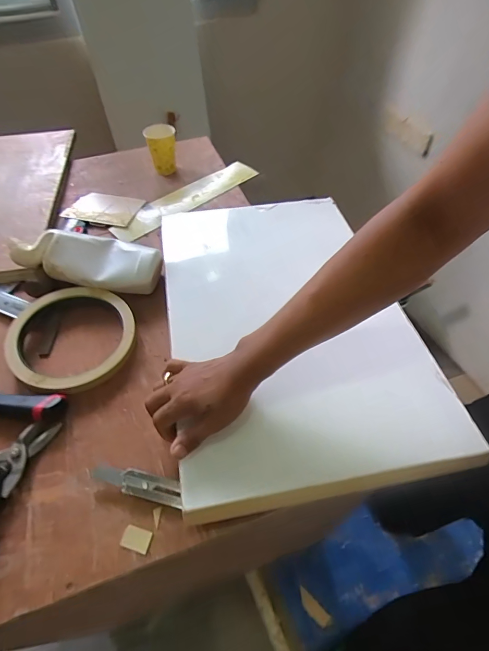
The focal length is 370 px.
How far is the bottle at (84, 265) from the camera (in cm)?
63.8
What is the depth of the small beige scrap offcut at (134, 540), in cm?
41.4
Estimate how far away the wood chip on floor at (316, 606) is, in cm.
97.7
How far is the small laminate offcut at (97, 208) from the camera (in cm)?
80.4
